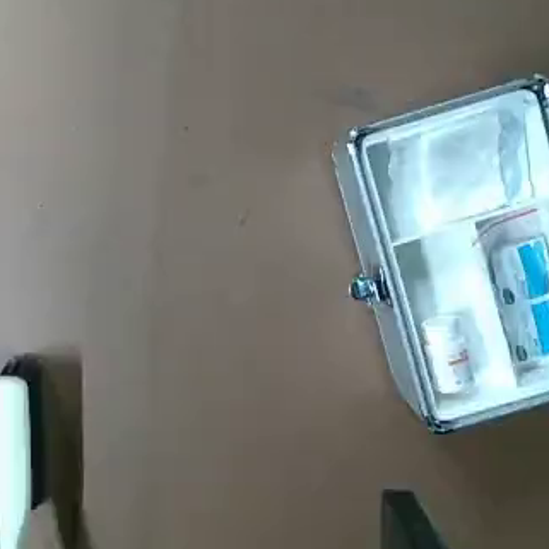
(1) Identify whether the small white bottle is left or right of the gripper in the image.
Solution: right
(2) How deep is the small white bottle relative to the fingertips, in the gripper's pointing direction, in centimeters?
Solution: about 36.1 centimetres
